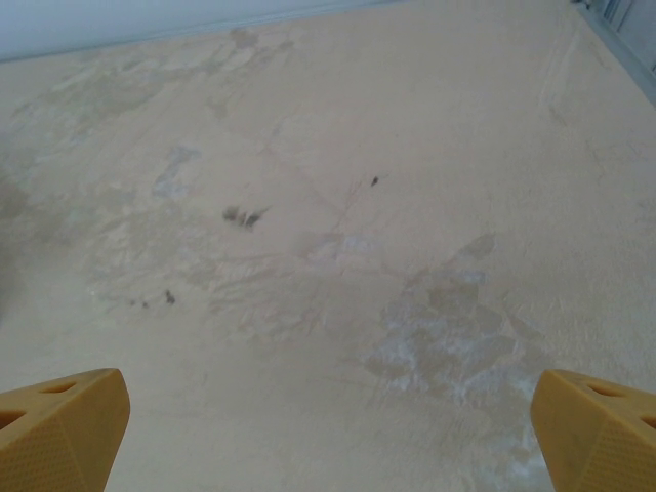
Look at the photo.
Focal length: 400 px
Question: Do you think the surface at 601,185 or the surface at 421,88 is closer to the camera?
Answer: the surface at 601,185

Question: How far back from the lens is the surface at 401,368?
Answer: 21.9 cm

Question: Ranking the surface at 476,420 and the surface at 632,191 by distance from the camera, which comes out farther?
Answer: the surface at 632,191

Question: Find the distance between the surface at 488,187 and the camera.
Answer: 28.1 cm

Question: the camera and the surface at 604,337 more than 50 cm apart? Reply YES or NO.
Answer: NO

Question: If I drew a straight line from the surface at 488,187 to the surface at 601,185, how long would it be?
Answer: 7.4 cm

